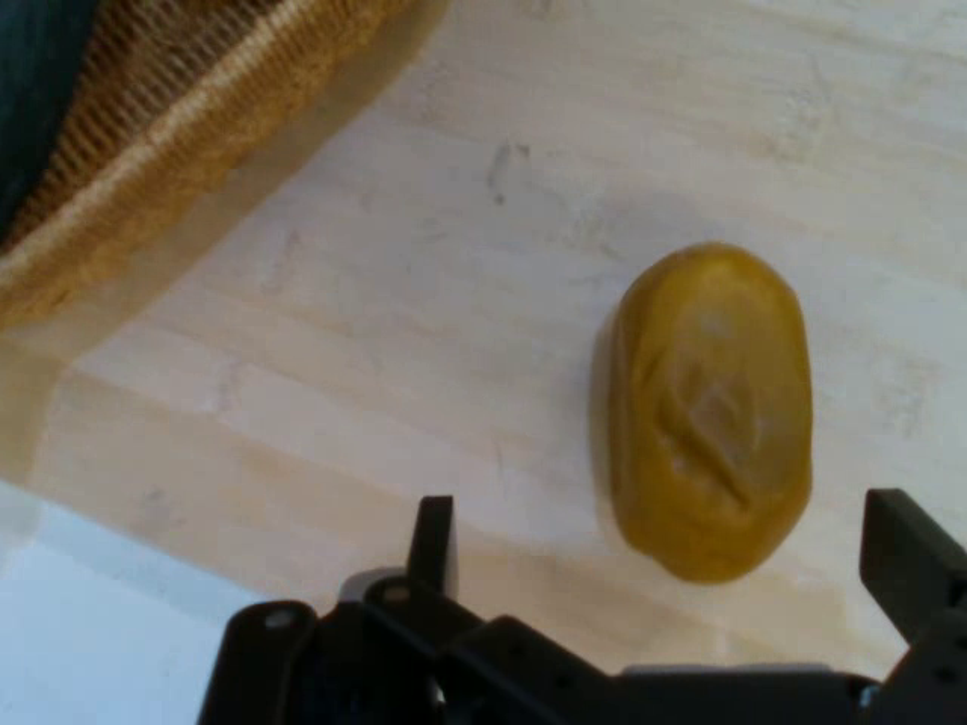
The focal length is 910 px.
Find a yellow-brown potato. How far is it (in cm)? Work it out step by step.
Pixel: (710, 404)
Opposite edges: (710, 243), (710, 580)
Apparent size = 580 - 243 = 337 px
Real size: about 9.3 cm
Distance from the camera = focal length * real size / apparent size = 910 * 9.3 / 337 = 25.1 cm
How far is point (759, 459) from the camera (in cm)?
23.1
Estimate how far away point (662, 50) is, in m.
0.31
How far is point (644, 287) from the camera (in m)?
0.26
